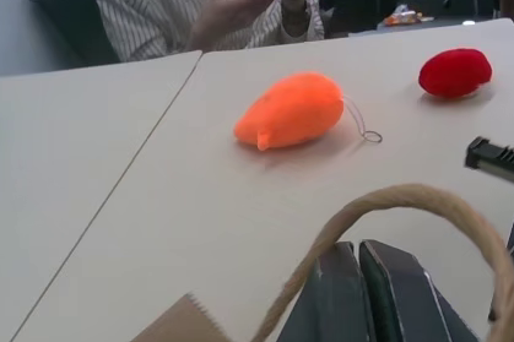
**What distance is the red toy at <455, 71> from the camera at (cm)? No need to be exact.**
48 centimeters

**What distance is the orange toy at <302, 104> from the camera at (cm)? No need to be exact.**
46 centimeters

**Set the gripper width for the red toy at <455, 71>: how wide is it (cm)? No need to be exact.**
7 centimeters

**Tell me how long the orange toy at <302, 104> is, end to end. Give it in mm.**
112 millimeters

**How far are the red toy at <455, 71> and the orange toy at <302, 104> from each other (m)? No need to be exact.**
0.16 meters

